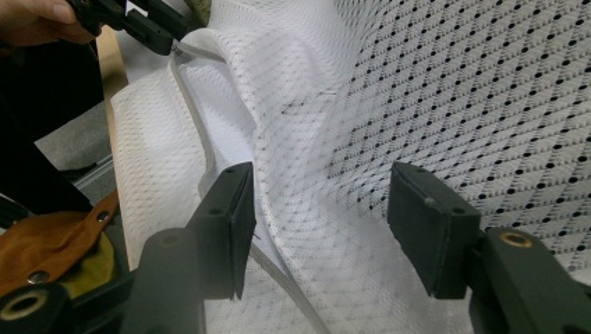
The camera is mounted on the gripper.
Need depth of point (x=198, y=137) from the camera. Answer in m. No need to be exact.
0.21 m.
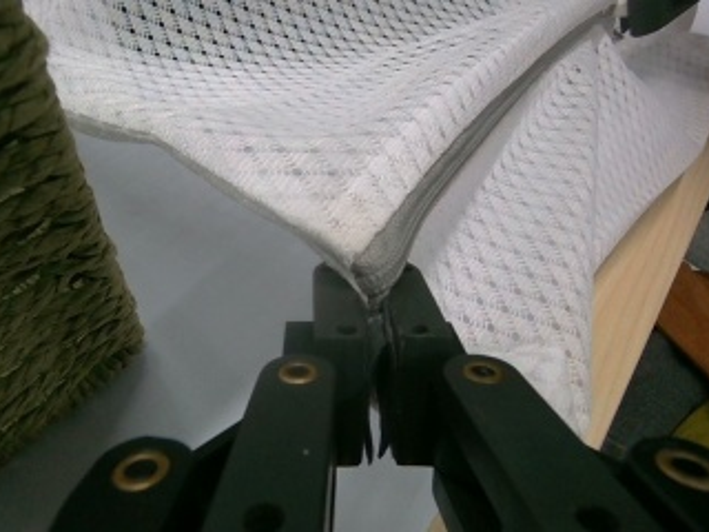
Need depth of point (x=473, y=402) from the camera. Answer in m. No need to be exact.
0.07 m.
